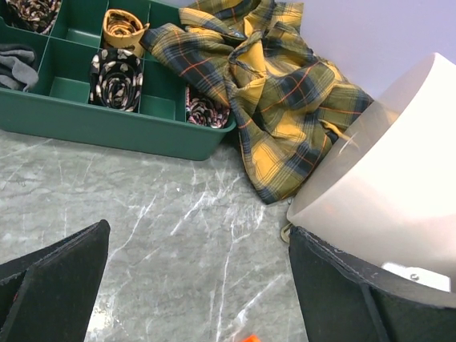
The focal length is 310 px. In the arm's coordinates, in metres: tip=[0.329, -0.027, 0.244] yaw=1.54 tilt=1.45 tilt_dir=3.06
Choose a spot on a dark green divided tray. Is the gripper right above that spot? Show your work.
Dark green divided tray: pixel (55, 111)
Going straight down, the gripper lands at: (137, 318)
Gap right in the picture ≈ -0.126 m
Gap up in the picture ≈ 0.197 m
Picture right, in the arm's axes = (cos(yaw), sin(yaw)) = (cos(1.54), sin(1.54)) = (0.031, 1.000)
Picture up, in the arm's axes = (-sin(yaw), cos(yaw)) = (-1.000, 0.031)
Move = gap right · picture right + gap up · picture up = -0.126 · (0.031, 1.000) + 0.197 · (-1.000, 0.031) = (-0.201, -0.120) m
Target = tip + move = (0.329, -0.027) + (-0.201, -0.120) = (0.128, -0.147) m
Length of the move = √((-0.201)² + (-0.120)²) = 0.234 m
Lined up (within 0.02 m)? 0.234 ≥ 0.02, so no
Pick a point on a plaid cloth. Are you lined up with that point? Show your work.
Plaid cloth: pixel (240, 51)
Going straight down, the gripper lands at: (137, 318)
Gap right in the picture ≈ 0.074 m
Gap up in the picture ≈ 0.304 m
Picture right, in the arm's axes = (cos(yaw), sin(yaw)) = (cos(1.54), sin(1.54)) = (0.031, 1.000)
Picture up, in the arm's axes = (-sin(yaw), cos(yaw)) = (-1.000, 0.031)
Move = gap right · picture right + gap up · picture up = 0.074 · (0.031, 1.000) + 0.304 · (-1.000, 0.031) = (-0.302, 0.083) m
Target = tip + move = (0.329, -0.027) + (-0.302, 0.083) = (0.027, 0.056) m
Length of the move = √((-0.302)² + 0.083²) = 0.313 m
Lined up (within 0.02 m)? 0.313 ≥ 0.02, so no
